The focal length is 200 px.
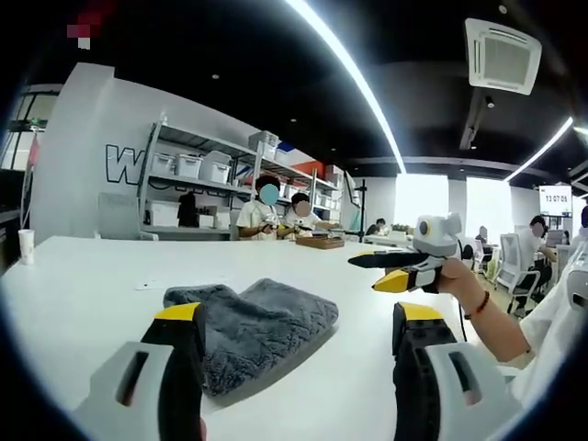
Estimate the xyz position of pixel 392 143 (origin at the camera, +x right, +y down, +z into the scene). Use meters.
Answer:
(1.835, -1.464, 3.218)

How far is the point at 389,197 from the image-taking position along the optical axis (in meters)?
5.559

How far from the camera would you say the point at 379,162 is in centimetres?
529.5

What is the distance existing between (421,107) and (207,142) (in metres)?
3.355

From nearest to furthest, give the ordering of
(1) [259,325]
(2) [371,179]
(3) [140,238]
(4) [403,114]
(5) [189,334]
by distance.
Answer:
(5) [189,334] → (1) [259,325] → (3) [140,238] → (4) [403,114] → (2) [371,179]

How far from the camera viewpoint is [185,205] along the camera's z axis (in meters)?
2.172

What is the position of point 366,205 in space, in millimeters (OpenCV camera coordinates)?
(2208, -466, 5980)

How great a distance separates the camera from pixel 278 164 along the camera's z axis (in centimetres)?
307.9

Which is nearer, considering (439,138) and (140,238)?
(140,238)

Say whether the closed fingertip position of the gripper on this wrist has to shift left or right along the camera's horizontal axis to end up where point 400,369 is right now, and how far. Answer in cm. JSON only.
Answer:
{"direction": "right", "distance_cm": 4.9}

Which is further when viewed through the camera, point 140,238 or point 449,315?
point 140,238

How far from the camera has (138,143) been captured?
172.8 cm

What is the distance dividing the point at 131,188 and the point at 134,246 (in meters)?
1.886

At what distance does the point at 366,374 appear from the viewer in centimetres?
17.8

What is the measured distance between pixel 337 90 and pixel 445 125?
2237 millimetres

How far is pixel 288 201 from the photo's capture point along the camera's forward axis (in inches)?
135.18

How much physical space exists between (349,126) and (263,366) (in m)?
3.941

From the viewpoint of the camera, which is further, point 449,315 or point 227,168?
point 227,168

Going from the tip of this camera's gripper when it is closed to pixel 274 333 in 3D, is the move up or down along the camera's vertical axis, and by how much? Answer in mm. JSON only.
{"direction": "down", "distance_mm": 86}

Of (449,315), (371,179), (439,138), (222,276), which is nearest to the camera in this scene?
(449,315)

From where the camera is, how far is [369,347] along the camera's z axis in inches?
9.43

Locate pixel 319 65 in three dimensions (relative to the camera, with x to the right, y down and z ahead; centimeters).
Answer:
(27.2, -192.6, 185.6)

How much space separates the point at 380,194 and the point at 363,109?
11.408ft

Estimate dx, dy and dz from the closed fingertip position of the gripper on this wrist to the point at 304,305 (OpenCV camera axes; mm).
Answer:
(14, 83, 159)

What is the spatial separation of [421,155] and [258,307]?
540.9cm

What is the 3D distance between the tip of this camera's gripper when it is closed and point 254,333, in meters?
0.125

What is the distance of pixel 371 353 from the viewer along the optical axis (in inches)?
8.84
